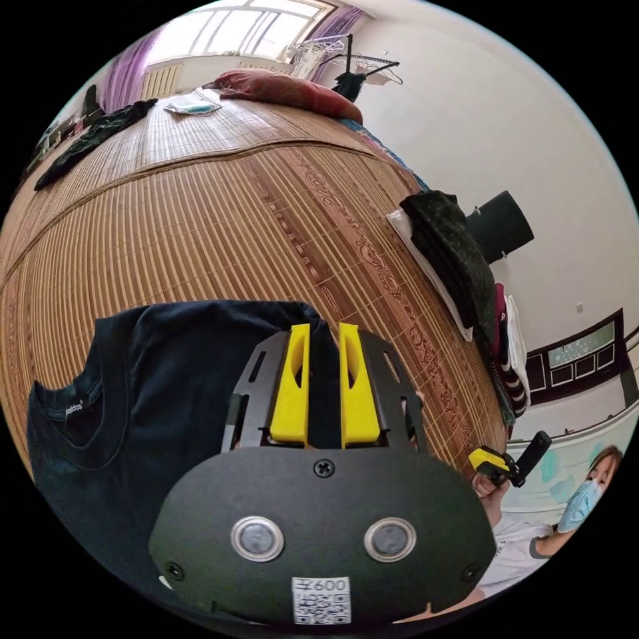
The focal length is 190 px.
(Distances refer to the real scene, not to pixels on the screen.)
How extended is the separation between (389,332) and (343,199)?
26.7 centimetres

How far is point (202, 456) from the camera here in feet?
0.474

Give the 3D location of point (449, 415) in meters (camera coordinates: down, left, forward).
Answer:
(0.176, -0.253, 0.295)

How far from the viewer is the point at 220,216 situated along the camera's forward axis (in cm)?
23.1

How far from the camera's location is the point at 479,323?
30.5cm

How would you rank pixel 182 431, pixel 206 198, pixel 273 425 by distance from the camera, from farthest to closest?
pixel 206 198
pixel 182 431
pixel 273 425

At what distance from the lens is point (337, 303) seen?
0.281 meters

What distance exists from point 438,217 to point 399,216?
8.7 centimetres

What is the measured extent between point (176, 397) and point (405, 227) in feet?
1.556

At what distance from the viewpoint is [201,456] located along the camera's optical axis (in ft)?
0.471

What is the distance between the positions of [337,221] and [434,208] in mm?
211

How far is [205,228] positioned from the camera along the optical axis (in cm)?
21.6

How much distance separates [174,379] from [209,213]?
0.236 m

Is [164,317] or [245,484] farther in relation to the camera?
[164,317]

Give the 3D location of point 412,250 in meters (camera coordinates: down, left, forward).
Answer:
(-0.162, -0.196, 0.361)

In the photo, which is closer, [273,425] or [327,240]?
[273,425]

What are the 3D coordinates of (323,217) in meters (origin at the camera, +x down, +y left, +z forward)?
(-0.187, -0.003, 0.294)

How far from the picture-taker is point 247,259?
237 mm

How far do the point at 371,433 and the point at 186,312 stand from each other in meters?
0.209

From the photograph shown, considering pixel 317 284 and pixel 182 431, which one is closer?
pixel 182 431

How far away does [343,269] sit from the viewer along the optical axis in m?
0.288

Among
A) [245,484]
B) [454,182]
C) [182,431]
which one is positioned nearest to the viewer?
[245,484]

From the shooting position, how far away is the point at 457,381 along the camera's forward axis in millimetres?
320
